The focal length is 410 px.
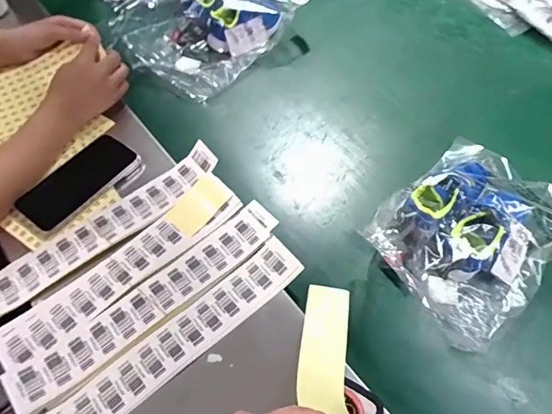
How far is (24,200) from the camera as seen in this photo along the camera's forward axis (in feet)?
1.899

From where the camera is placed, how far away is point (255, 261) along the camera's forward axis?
52.2 cm

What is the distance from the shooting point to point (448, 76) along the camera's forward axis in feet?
2.469

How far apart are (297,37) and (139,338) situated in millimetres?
596

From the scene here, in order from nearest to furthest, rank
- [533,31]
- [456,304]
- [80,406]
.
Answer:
[80,406] < [456,304] < [533,31]

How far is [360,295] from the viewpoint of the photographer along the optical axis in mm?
528

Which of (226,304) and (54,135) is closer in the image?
(226,304)

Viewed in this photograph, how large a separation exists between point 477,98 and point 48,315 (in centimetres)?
74.1

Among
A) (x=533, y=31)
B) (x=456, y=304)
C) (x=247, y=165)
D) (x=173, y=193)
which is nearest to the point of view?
(x=456, y=304)

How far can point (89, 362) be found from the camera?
465mm

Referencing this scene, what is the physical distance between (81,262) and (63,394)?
0.150 meters

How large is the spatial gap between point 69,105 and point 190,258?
0.952ft

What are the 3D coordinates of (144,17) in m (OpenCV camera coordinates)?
(-0.221, -0.320, 0.714)

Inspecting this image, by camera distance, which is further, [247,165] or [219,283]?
[247,165]

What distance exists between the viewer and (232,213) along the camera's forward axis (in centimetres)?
55.3

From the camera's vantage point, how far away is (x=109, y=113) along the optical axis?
0.677 m

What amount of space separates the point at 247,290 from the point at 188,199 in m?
0.150

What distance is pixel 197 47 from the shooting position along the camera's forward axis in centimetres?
76.3

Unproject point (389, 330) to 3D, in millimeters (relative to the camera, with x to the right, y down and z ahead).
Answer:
(142, 154, 509)

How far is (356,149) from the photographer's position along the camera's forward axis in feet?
2.155

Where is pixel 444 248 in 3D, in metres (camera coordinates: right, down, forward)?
(0.208, 0.051, 0.499)

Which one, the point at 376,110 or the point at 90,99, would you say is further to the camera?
the point at 376,110

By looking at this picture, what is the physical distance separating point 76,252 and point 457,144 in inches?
22.28
